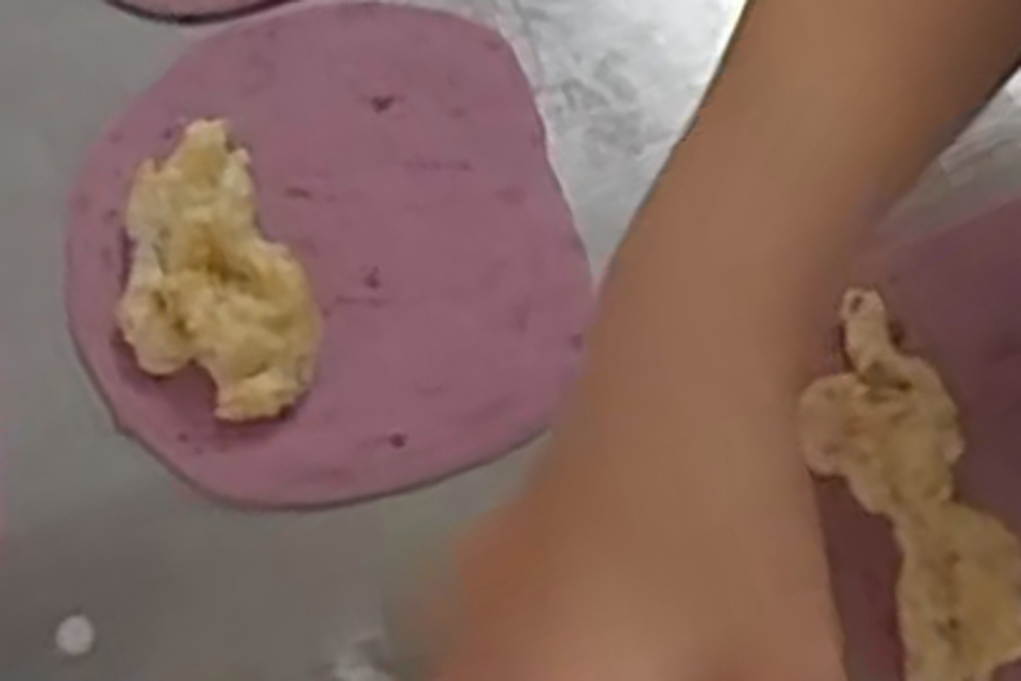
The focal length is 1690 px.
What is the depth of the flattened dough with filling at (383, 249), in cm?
48.9
